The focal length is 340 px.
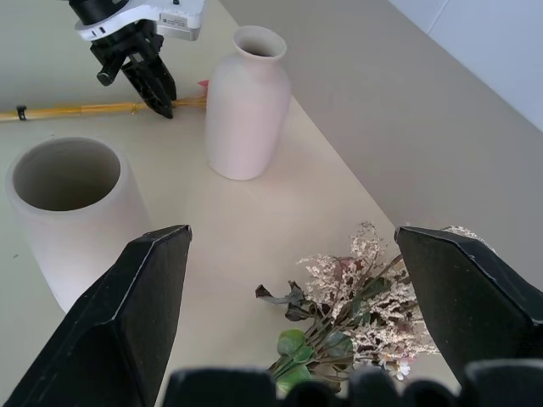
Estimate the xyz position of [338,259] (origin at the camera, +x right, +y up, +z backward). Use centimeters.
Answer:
(5.6, -4.6, -26.9)

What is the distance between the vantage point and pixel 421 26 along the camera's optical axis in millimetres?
663

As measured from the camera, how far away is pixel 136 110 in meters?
0.393

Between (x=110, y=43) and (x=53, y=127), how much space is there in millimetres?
118

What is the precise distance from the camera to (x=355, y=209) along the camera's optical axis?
391 mm

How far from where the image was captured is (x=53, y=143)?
0.181 meters

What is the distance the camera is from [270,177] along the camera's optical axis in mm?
387

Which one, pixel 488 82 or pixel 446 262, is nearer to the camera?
pixel 446 262

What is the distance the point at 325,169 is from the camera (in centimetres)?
41.8

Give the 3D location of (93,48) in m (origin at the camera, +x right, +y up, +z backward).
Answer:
(-0.165, 0.146, -0.313)

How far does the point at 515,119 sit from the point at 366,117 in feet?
0.949

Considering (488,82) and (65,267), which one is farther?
(488,82)

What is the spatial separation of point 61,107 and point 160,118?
108mm

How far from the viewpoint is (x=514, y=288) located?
0.204 ft

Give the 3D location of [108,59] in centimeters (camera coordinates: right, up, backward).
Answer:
(-15.3, 13.7, -31.7)

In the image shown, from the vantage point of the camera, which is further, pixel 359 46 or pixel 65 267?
pixel 359 46

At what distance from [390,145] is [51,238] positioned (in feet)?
1.417

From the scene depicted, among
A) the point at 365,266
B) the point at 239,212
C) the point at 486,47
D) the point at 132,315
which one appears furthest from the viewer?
the point at 486,47

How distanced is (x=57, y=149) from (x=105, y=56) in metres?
0.177

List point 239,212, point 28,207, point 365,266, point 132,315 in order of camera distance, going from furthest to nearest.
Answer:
point 239,212
point 365,266
point 28,207
point 132,315

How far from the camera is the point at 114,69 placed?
31.2 cm

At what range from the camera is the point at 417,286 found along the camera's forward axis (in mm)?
93
